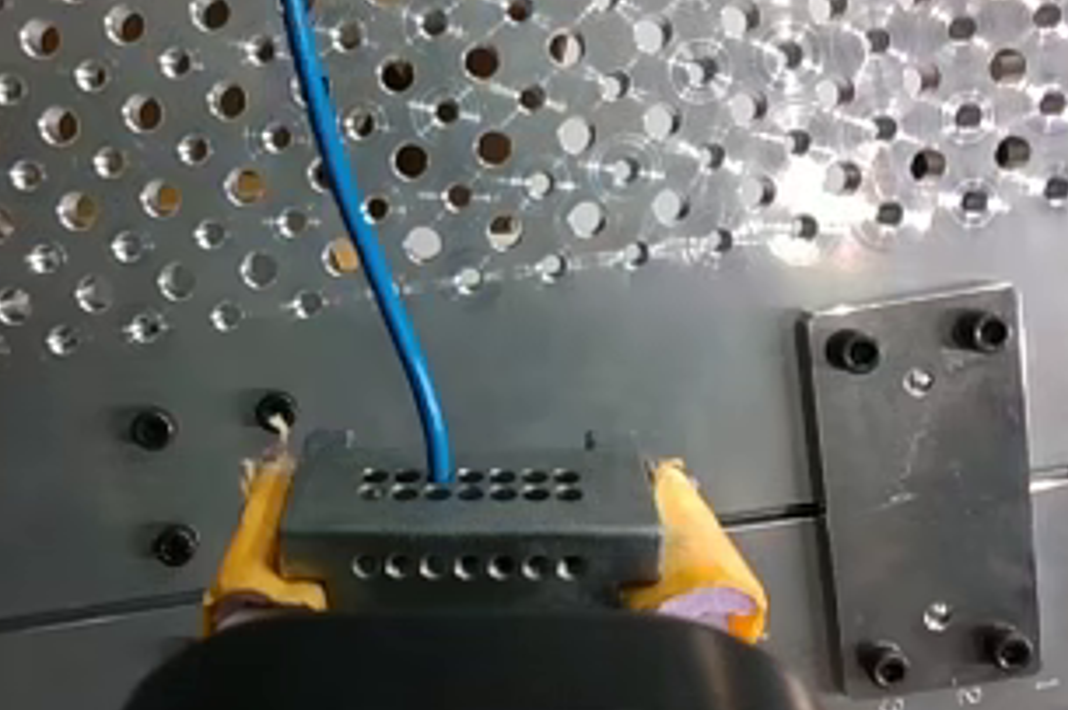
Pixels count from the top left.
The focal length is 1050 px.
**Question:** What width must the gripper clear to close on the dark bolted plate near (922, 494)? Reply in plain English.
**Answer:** Around 51 millimetres, I'd say.

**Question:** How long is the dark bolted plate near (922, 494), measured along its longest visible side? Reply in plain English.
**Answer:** Approximately 99 millimetres.

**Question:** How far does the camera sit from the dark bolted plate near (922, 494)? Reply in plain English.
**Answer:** I'd say 259 millimetres.

